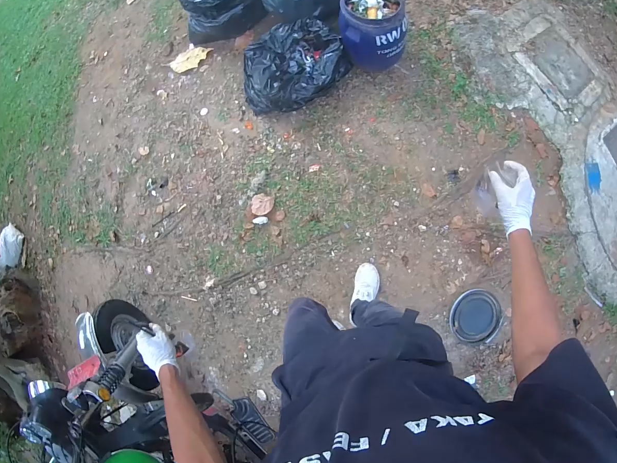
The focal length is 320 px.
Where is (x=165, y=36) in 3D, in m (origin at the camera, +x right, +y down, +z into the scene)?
(-1.131, -1.474, 1.933)

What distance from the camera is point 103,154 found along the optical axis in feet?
6.239

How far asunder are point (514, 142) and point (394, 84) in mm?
730

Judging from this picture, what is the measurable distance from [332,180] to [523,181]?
109.3cm

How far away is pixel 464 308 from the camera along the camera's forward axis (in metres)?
1.399

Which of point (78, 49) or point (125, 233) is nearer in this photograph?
point (125, 233)

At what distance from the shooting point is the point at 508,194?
20.73 inches

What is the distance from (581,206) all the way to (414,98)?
1.109 metres

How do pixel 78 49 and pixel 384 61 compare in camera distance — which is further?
pixel 78 49

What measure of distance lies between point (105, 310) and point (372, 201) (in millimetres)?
1461

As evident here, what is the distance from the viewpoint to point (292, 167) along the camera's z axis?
1.601 meters

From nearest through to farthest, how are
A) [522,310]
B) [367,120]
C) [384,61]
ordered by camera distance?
[522,310]
[384,61]
[367,120]

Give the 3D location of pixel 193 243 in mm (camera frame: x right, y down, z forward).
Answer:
(-632, 69, 1667)

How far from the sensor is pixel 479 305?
1389 millimetres

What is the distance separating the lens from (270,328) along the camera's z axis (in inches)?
63.05

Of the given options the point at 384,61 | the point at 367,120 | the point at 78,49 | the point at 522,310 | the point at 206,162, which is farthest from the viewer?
the point at 78,49

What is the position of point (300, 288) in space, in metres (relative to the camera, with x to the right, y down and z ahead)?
(-0.042, 0.282, 1.565)

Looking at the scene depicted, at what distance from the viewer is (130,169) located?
5.982 ft

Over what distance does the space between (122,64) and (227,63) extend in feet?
3.423

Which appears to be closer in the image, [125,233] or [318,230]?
[318,230]

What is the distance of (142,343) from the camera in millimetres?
629

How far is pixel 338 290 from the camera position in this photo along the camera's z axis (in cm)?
153.5

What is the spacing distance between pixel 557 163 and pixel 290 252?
155.0cm
